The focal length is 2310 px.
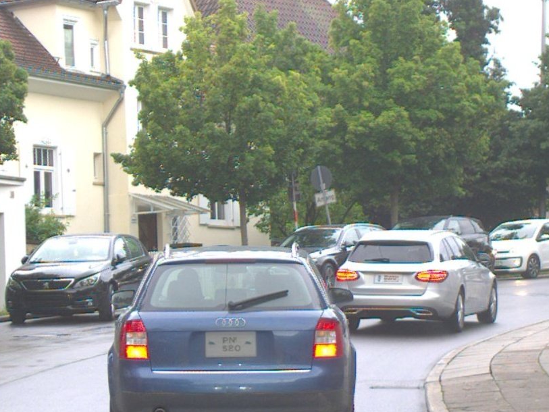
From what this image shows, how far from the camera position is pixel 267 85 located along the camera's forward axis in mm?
50544

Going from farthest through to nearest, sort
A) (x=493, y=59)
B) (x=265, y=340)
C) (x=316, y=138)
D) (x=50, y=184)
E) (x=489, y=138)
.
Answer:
(x=493, y=59) → (x=489, y=138) → (x=50, y=184) → (x=316, y=138) → (x=265, y=340)

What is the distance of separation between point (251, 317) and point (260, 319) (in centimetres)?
7

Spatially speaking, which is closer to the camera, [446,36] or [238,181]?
[238,181]

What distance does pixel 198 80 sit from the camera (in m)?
51.9

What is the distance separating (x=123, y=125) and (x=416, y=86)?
290 inches

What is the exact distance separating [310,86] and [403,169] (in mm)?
6445

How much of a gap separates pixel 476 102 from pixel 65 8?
10344mm

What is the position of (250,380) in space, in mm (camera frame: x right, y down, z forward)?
(-155, 1138, 15189)

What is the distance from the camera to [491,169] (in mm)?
66488

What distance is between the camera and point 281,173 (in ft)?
167

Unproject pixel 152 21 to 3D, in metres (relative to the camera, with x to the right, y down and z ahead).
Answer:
(-3.07, -4.60, 58.13)

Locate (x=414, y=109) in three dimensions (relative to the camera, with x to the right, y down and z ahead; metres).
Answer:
(3.38, -2.32, 56.23)

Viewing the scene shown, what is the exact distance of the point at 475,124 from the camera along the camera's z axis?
190ft

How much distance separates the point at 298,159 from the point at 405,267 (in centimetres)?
1914

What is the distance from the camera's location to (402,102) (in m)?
56.8

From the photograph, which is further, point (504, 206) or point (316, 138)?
point (504, 206)

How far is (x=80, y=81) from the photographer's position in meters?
55.7

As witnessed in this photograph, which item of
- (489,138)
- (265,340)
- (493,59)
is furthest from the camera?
(493,59)

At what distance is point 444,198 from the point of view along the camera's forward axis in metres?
66.9

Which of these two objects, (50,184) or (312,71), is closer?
(312,71)

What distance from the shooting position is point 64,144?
5580 cm

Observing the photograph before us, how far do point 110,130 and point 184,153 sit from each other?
725 cm
